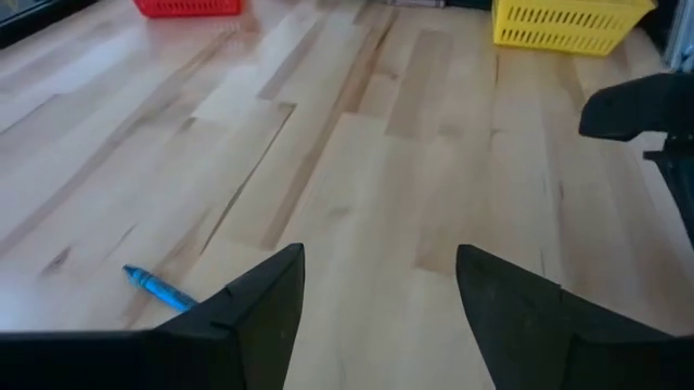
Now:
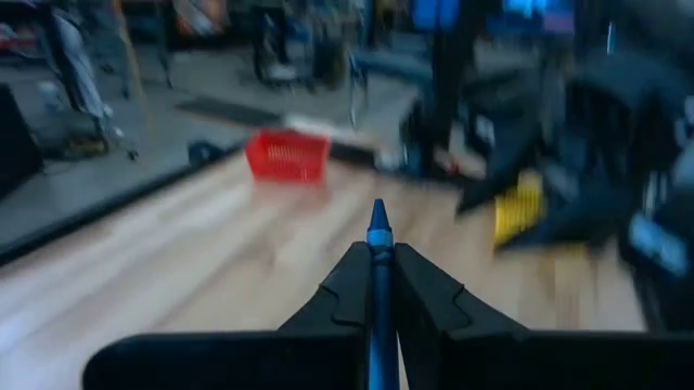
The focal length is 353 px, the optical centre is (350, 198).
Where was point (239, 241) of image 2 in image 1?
[136, 100]
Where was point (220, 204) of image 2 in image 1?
[100, 57]
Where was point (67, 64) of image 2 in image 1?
out of view
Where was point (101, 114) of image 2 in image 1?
out of view
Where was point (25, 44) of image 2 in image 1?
out of view
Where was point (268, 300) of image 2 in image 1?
[192, 171]
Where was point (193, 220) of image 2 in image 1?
[59, 84]
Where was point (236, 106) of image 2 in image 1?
out of view
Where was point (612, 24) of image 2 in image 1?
out of view
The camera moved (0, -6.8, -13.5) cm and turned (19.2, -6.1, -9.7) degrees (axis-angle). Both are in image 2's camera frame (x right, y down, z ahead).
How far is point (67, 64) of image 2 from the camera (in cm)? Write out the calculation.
Match in image 1: out of view, so can't triangulate
Depth by eye ≈ 275.8 cm
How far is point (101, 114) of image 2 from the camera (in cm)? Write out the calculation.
Match in image 1: out of view, so can't triangulate
Depth by eye ≈ 295.7 cm
